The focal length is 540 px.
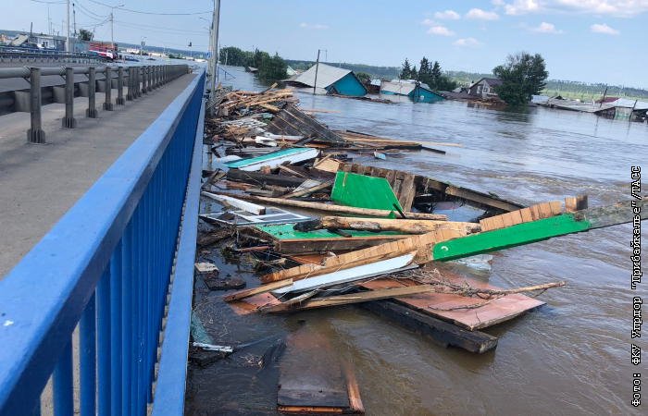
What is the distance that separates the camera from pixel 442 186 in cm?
1110

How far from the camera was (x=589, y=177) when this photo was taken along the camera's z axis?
2023 centimetres

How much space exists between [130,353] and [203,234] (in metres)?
6.55

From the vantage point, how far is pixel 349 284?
6484 mm

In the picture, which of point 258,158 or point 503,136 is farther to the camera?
point 503,136

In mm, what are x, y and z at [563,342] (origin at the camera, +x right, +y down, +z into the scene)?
(2779, 1564, 6293)

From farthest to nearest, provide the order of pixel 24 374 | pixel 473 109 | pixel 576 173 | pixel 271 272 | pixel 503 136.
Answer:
1. pixel 473 109
2. pixel 503 136
3. pixel 576 173
4. pixel 271 272
5. pixel 24 374

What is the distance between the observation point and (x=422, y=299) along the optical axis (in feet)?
21.5

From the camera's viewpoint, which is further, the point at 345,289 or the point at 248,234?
the point at 248,234

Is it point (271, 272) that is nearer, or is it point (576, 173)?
point (271, 272)

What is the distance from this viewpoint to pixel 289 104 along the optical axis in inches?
996

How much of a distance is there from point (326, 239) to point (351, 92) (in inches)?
2583

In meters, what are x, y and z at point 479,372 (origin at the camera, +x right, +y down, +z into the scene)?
(1.57, 1.65, 5.44)

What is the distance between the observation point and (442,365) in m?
5.47

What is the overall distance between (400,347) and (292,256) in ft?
7.60

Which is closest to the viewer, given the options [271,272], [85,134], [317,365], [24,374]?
[24,374]

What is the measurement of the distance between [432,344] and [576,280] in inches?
151

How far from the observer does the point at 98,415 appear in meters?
1.46

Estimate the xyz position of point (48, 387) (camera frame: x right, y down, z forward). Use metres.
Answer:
(-0.54, 0.35, 1.06)

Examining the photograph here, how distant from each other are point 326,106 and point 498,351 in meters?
41.5

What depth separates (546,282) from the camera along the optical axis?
8.29 metres

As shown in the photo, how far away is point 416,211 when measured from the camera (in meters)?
11.7

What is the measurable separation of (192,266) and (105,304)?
2.72 m
